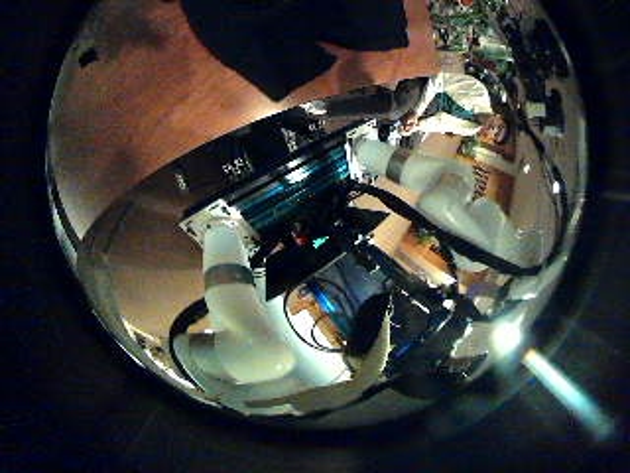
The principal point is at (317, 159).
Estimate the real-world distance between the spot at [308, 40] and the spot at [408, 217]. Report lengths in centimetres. It comes to 35.4 cm.
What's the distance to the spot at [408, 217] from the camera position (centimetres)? It's 21.6 cm away.
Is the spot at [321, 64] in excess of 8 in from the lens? Yes.
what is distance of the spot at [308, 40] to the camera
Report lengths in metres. Depth: 0.221 m.
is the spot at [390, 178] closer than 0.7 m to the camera Yes.
